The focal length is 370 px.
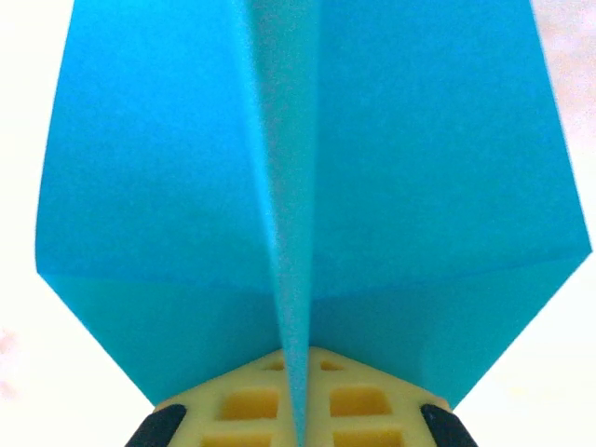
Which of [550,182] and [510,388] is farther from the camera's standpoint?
[510,388]

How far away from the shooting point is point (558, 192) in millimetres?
71

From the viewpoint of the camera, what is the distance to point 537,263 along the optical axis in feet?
0.226

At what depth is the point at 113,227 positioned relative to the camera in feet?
0.228

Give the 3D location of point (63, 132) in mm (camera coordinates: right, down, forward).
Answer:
(-45, -18, 70)

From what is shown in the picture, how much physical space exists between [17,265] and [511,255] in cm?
24.5

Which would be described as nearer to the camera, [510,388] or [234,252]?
[234,252]

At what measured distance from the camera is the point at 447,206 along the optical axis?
0.231ft

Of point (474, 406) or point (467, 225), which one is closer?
point (467, 225)

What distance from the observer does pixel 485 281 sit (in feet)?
0.229

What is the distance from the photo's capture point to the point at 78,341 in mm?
207

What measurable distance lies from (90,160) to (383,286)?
0.199 feet

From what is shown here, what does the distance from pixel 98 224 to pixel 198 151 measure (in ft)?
0.079

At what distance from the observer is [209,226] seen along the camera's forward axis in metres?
0.069

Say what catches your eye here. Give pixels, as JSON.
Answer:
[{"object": "paper plane", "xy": [307, 186]}]

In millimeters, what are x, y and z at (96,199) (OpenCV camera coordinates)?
(-39, -5, 69)

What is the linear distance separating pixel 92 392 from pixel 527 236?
23.7 cm

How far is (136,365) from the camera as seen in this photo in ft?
0.278
